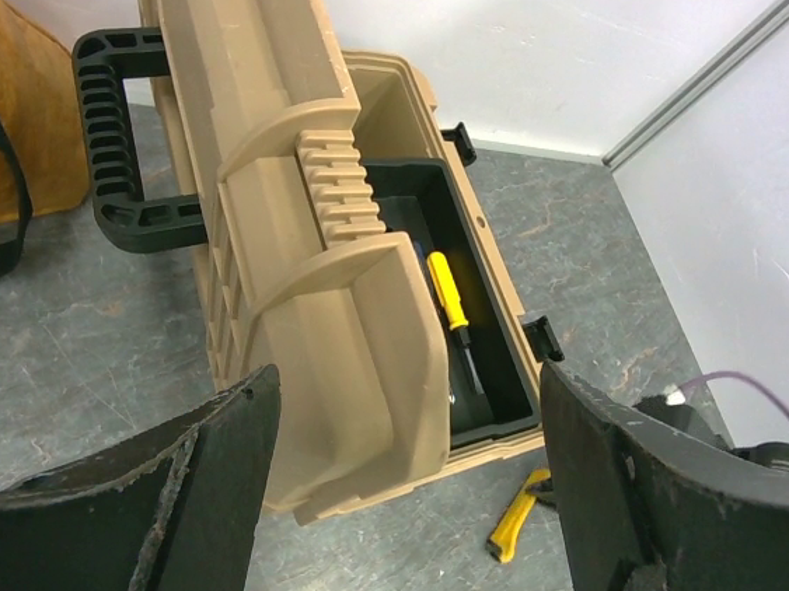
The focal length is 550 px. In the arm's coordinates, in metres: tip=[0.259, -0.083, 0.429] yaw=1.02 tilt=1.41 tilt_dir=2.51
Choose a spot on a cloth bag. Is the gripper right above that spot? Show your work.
Cloth bag: pixel (17, 80)
Where the gripper would land: (373, 408)
Gap right in the picture: about -0.203 m
Gap up in the picture: about 0.273 m
Picture right, in the arm's axes = (cos(yaw), sin(yaw)) = (cos(1.02), sin(1.02)) = (0.523, 0.852)
Picture up, in the arm's axes = (-sin(yaw), cos(yaw)) = (-0.852, 0.523)
Move = gap right * picture right + gap up * picture up = -0.203 * (0.523, 0.852) + 0.273 * (-0.852, 0.523) = (-0.339, -0.030) m
Goal = tip + move = (0.259, -0.083) + (-0.339, -0.030) = (-0.080, -0.113) m
Length of the move = sqrt((-0.339)^2 + (-0.030)^2) = 0.340 m
Lined up (within 0.02 m)? 0.340 >= 0.02, so no
